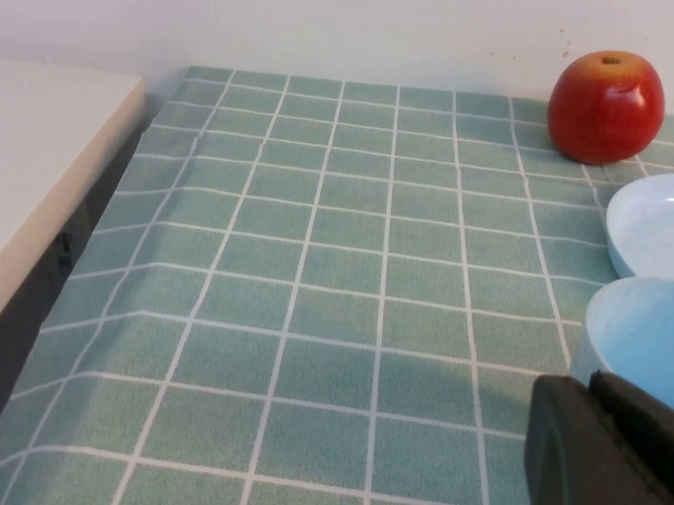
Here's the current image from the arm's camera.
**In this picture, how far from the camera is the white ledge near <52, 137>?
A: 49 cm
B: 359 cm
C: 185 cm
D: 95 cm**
A: 49 cm

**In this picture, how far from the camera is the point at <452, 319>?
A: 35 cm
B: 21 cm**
A: 35 cm

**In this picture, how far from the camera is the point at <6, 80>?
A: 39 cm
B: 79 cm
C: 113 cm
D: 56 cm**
D: 56 cm

